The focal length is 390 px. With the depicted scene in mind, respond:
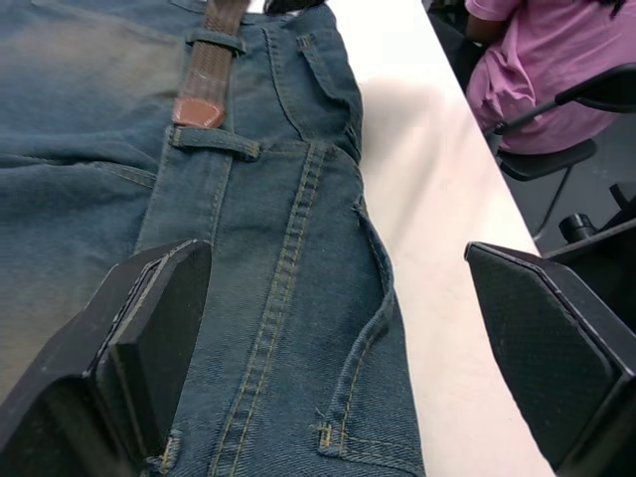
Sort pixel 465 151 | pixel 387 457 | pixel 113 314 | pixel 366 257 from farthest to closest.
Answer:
pixel 465 151 > pixel 366 257 > pixel 387 457 > pixel 113 314

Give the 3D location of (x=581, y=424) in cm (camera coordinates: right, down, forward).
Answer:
(4.4, 3.1, 6.4)

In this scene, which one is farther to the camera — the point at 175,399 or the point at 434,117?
the point at 434,117

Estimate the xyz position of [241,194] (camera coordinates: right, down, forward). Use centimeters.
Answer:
(-4.7, -2.7, 24.3)

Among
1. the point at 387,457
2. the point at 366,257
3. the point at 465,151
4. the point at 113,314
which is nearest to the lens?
the point at 113,314

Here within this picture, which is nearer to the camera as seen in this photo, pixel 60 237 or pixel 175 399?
pixel 175 399

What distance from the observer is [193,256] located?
88mm

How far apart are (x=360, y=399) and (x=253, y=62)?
0.879 ft

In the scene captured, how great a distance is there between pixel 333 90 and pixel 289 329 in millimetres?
182

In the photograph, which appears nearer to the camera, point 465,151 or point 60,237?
point 60,237

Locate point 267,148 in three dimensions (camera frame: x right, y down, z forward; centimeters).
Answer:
(-3.3, -5.8, 25.8)

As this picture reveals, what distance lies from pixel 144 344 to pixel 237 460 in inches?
4.93

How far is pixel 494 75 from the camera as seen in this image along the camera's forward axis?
0.903 metres

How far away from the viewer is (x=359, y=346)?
0.644ft

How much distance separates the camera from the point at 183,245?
0.087 metres

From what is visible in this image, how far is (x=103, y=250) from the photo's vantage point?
208 millimetres

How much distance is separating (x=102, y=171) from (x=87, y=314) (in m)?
0.189

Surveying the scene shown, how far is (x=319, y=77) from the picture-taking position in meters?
0.304

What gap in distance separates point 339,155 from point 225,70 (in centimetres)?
11.9

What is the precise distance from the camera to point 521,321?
0.257ft

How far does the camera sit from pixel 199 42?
313mm

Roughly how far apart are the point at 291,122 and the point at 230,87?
0.194 ft

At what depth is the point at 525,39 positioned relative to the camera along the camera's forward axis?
2.787ft
